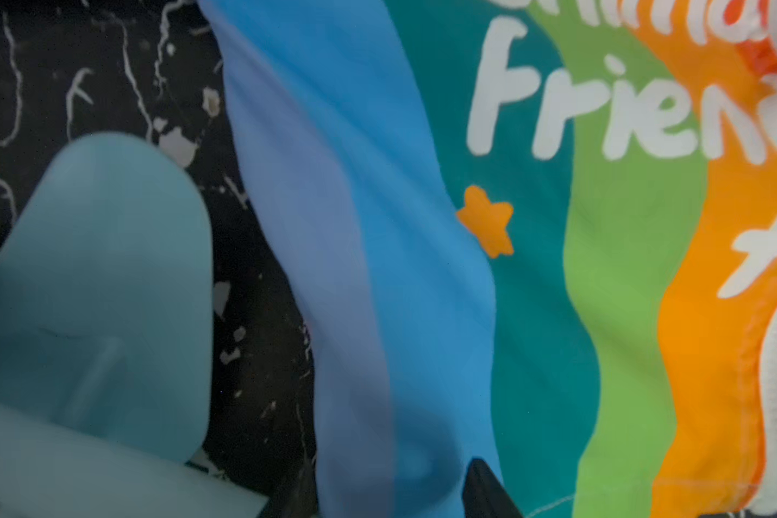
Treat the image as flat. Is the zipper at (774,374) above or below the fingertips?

Above.

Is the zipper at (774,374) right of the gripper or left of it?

Right.

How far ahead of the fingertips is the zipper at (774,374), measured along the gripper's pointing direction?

~1.4 inches.

